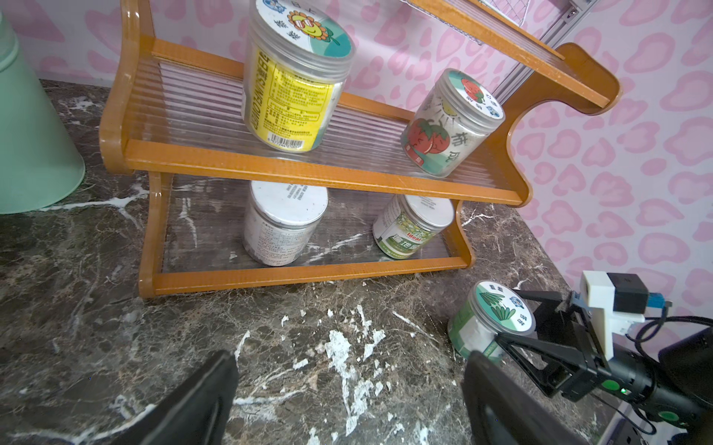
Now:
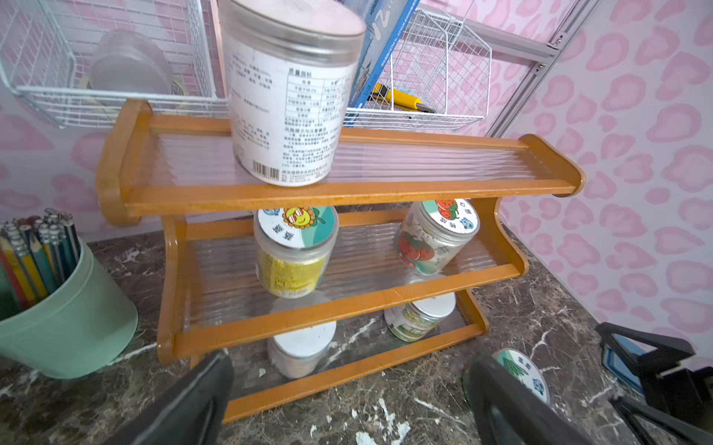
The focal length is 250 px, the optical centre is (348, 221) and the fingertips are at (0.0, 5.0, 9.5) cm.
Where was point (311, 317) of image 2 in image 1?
[303, 172]
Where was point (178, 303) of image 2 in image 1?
[135, 112]
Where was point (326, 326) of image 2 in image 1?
[316, 202]
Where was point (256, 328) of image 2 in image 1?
[235, 163]
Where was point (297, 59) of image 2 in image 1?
out of view
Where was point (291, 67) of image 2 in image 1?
out of view
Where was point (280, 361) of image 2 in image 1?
[257, 232]
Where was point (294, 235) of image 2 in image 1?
[301, 38]
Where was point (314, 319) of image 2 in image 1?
[307, 176]
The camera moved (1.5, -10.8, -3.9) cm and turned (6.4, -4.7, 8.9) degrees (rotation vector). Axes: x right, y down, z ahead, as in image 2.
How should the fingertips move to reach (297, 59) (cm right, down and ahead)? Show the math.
Same point in image 1: out of view, so can't triangulate
Depth by eye: about 12.9 cm
Right of the camera: about -2.6 cm
Down from the camera: about -7.9 cm
Offset = (right, down, depth) - fingertips = (-2.6, -7.9, 12.9) - (0.0, 5.0, 9.5) = (-2.6, -12.9, 3.4) cm
Is that point where the fingertips would close? no
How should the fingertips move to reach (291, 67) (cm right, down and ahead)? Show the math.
Same point in image 1: out of view, so can't triangulate
Depth by eye: about 13.2 cm
Right of the camera: about -3.0 cm
Down from the camera: about -7.7 cm
Offset = (right, down, depth) - fingertips = (-3.0, -7.7, 13.2) - (0.0, 5.0, 9.5) = (-3.0, -12.7, 3.7) cm
Is that point where the fingertips would close? no
